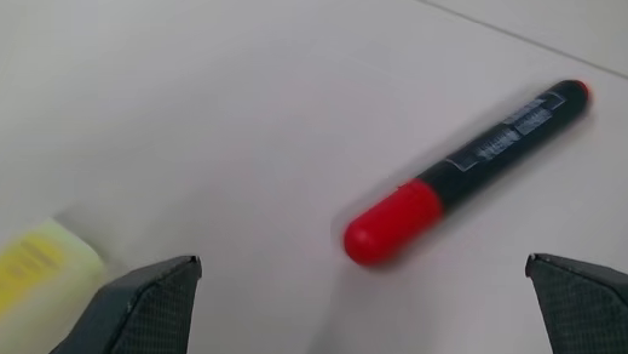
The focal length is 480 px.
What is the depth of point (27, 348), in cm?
13.4
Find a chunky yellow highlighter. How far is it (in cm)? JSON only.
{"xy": [19, 303], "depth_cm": 13.4}
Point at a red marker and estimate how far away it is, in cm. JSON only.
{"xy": [376, 235], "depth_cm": 15.2}
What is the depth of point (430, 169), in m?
0.17
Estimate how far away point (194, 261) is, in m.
0.10
